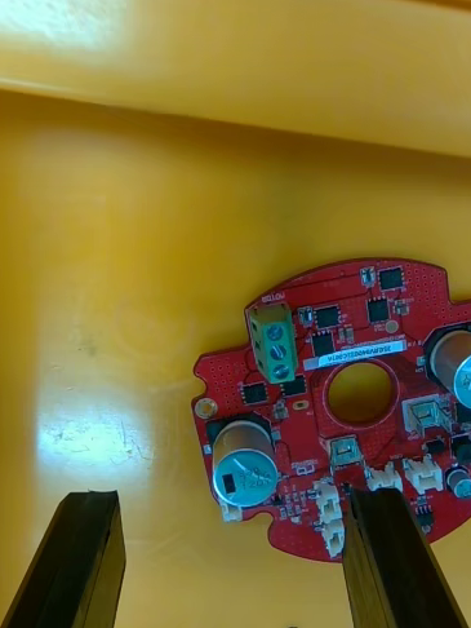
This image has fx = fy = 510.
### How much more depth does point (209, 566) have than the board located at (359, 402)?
Around 2.9 cm

